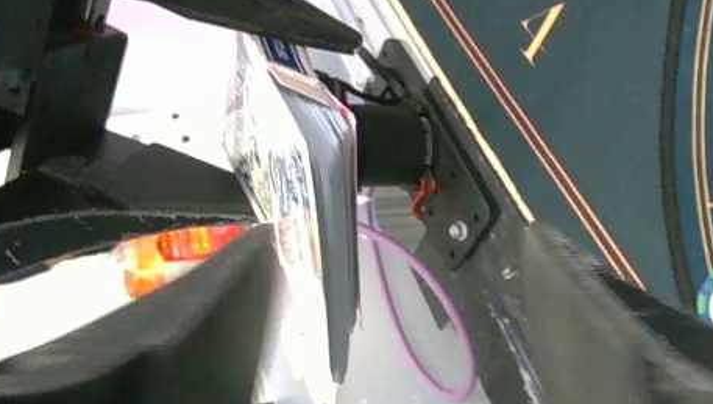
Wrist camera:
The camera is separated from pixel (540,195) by 42.1 centimeters.
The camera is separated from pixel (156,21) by 70.1 centimeters.
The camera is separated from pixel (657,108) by 33.3 centimeters.
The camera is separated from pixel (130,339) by 8.5 centimeters.
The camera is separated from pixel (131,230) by 22.0 centimeters.
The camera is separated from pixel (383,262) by 59.6 centimeters.
